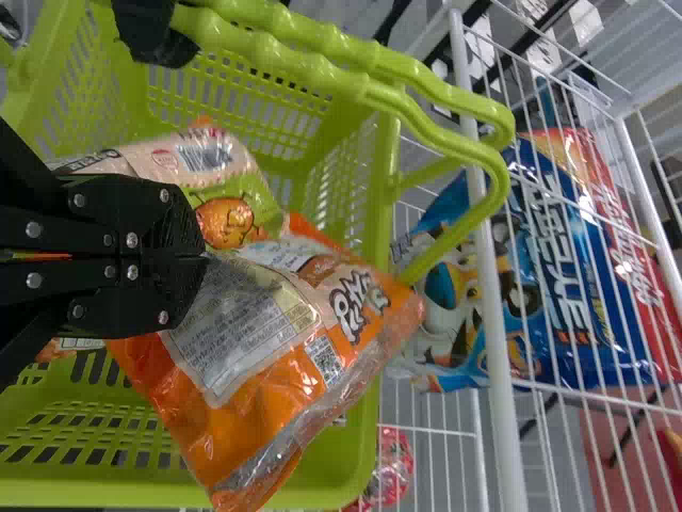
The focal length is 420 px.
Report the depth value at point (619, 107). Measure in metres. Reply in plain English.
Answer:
Relative to the camera, point (619, 107) sits at a depth of 0.48m.
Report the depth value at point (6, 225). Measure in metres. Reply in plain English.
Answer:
Relative to the camera, point (6, 225) sits at a depth of 0.09m.
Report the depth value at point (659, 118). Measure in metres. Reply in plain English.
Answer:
Relative to the camera, point (659, 118) sits at a depth of 1.66m.
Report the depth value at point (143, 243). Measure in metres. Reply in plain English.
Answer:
Relative to the camera, point (143, 243) sits at a depth of 0.14m.
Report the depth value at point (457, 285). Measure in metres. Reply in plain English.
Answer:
Relative to the camera, point (457, 285) sits at a depth of 0.45m.
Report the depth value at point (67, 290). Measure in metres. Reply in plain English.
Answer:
Relative to the camera, point (67, 290) sits at a depth of 0.11m.
